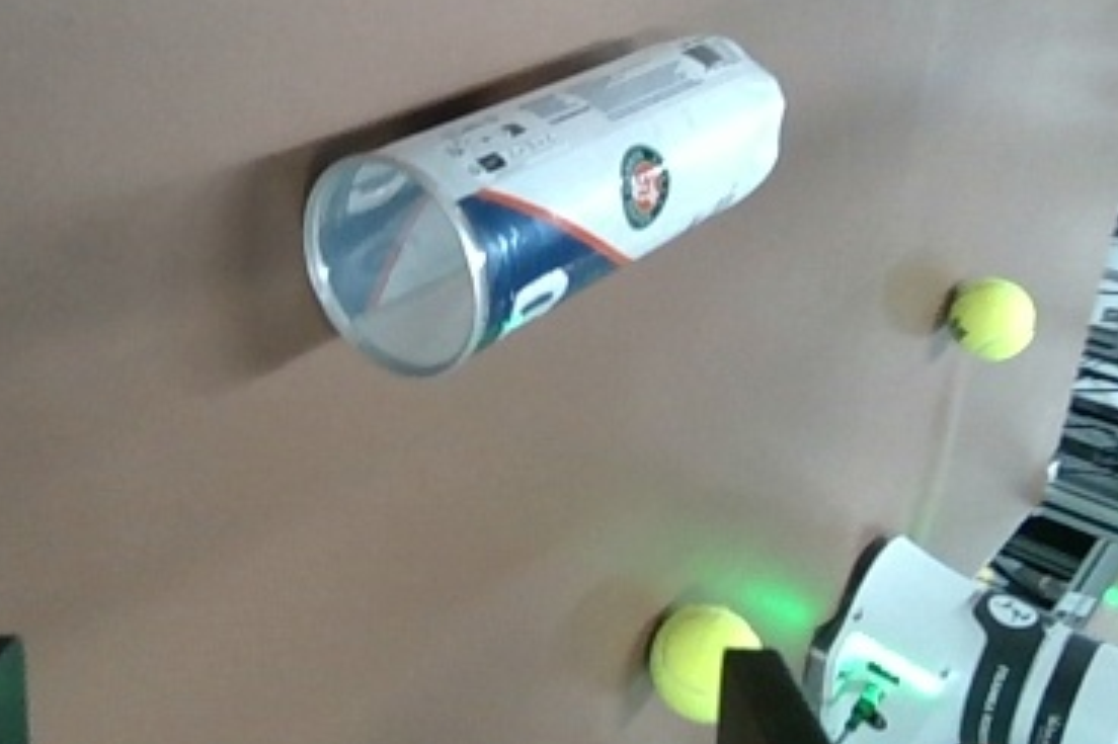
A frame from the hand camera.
How much jaw opening does the can require? Use a full sentence. Answer: Edge to edge, the can spans 7.0cm.
From where this photo was taken, how far away is the yellow-green tennis ball seen at (691, 642)? Use a full sentence. Answer: The picture puts the yellow-green tennis ball seen at (691, 642) at a depth of 69.4cm.
From this vantage point, how far off is the can? Use a full sentence. Answer: The depth of the can is 35.9cm.
Not the pixel distance, the real one: how far is the can seen at (454, 232) from the yellow-green tennis ball seen at (691, 642)? Use a full sentence. Answer: Taking depth into account, the can seen at (454, 232) and the yellow-green tennis ball seen at (691, 642) are 43.1cm apart.
